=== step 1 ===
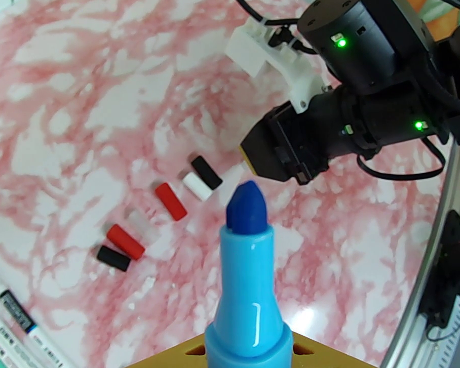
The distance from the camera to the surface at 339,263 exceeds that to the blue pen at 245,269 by 0.335 m.
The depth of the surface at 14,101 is 0.324 m.
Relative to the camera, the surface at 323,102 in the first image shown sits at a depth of 0.259 m.
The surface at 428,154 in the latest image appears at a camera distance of 0.517 m.
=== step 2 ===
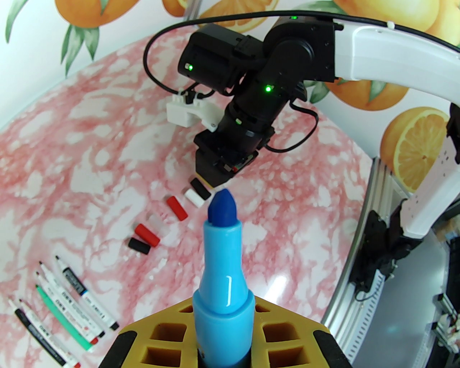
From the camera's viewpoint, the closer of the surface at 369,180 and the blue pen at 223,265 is the blue pen at 223,265.
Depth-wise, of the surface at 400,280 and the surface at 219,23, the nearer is the surface at 400,280.
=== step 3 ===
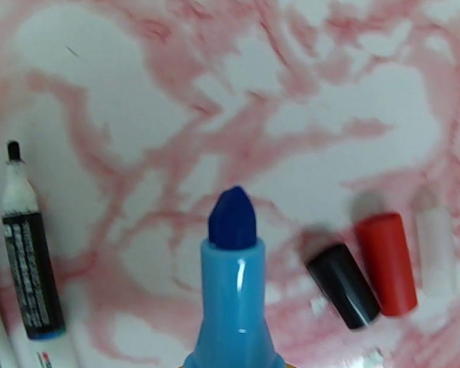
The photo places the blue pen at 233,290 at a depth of 0.046 m.
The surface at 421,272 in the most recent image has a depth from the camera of 0.151 m.
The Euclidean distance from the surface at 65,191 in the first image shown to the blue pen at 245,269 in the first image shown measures 0.313 m.
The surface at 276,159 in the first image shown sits 0.301 m from the camera.
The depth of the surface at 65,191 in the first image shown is 0.312 m.
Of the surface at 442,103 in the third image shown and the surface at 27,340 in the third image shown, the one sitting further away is the surface at 442,103 in the third image shown.
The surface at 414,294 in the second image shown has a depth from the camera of 0.447 m.
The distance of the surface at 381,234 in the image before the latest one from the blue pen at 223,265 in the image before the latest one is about 0.498 m.
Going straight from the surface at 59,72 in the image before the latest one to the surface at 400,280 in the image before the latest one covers 0.954 m.
